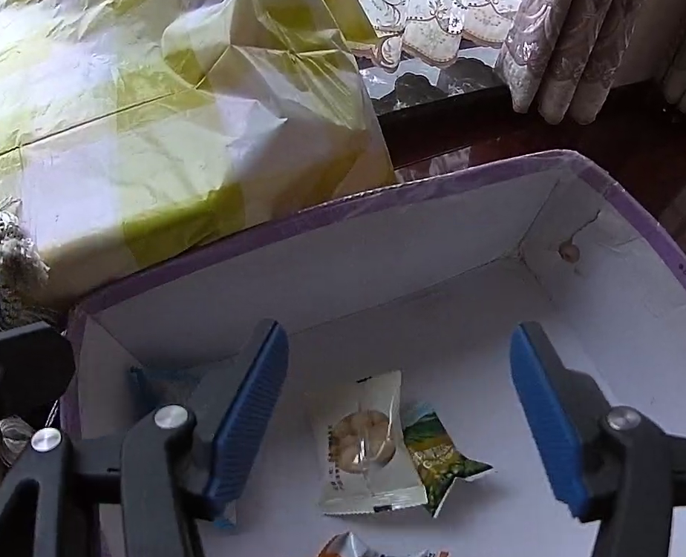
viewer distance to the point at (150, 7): 23.9cm
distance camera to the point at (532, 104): 104.3cm
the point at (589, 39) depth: 78.9cm
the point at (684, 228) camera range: 107.4cm
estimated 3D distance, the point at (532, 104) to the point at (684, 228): 61.5cm
